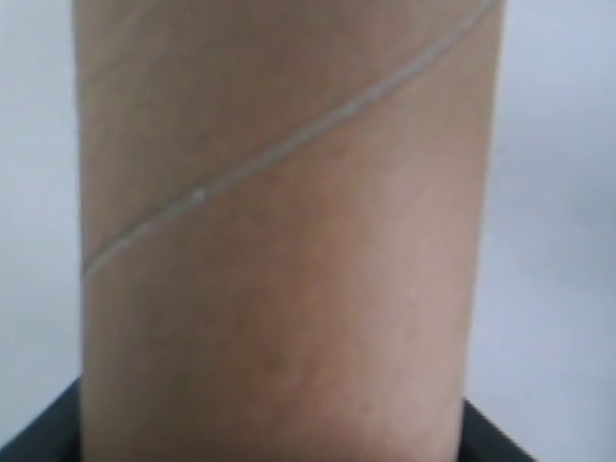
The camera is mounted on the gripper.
<question>From the camera, how far is the surface at [458, 418]? (Unit: meters) Leave out the unit.</question>
<answer>0.088</answer>
<question>I want to know how far the surface at [290, 266] is from the camera. (Unit: meters) Leave out the unit.</question>
<answer>0.066</answer>
<question>is the surface at [357, 288] nearer to camera compared to the surface at [511, 69]
Yes or no?</question>
<answer>Yes</answer>
<question>Let me know the depth of the surface at [196, 110]. (Unit: meters) Leave out the unit.</question>
<answer>0.064</answer>
<question>Compare the surface at [200, 433] with the surface at [49, 304]: which one is closer to the camera?</question>
<answer>surface at [200, 433]</answer>
<question>Distance from the surface at [290, 266] to the surface at [200, 433]? (Unit: meters) Leave out the unit.</question>
<answer>0.020</answer>
<question>What distance is there between the surface at [458, 418] and the surface at [196, 110]? (Unit: meters) Leave out the unit.</question>
<answer>0.050</answer>
